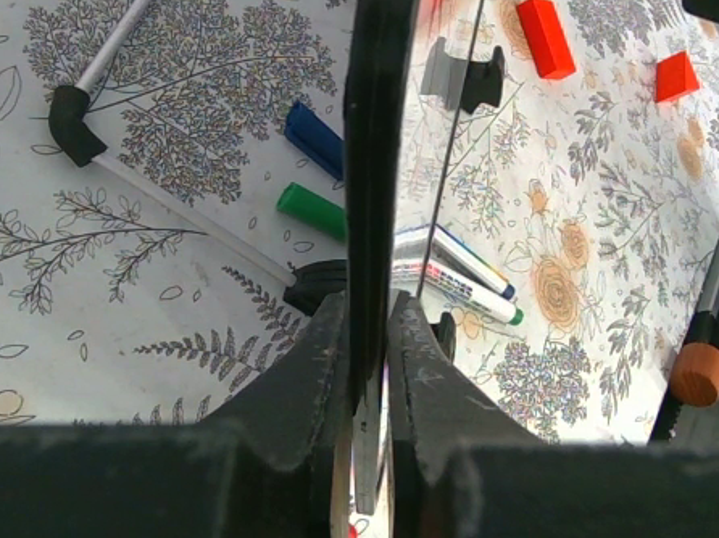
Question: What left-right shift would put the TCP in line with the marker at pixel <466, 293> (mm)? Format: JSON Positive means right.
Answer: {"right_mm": 43}

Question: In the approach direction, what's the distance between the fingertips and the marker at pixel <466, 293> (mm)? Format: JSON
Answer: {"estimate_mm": 98}

